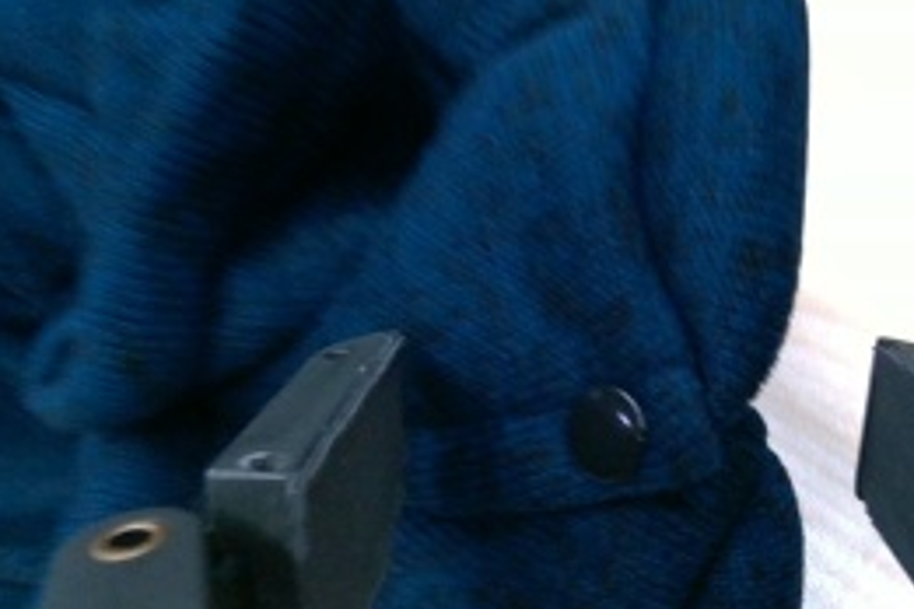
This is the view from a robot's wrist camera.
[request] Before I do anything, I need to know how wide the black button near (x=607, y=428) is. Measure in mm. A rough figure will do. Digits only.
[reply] 12
